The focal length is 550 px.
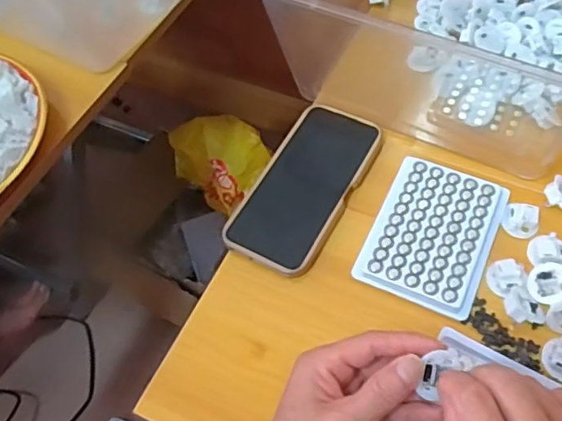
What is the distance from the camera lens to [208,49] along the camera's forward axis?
1042mm

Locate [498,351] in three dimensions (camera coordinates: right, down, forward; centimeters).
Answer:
(16.4, 10.4, 39.8)

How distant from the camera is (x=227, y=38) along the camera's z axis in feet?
3.345

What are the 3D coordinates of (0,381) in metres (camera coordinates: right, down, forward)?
(-0.417, 0.257, 0.902)

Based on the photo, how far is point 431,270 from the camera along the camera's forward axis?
0.427m

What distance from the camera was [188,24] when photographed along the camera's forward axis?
99.2 cm

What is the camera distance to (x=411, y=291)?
1.387ft

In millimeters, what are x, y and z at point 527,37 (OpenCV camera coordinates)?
(242, -169, 508)

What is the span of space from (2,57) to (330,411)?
0.456 m

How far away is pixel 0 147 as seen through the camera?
506mm

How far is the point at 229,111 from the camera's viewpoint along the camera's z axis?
1.151 metres

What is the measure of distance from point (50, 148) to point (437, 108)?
35.8cm

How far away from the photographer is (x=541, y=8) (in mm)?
518

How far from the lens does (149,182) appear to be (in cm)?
95.9

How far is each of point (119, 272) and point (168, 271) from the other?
90 millimetres
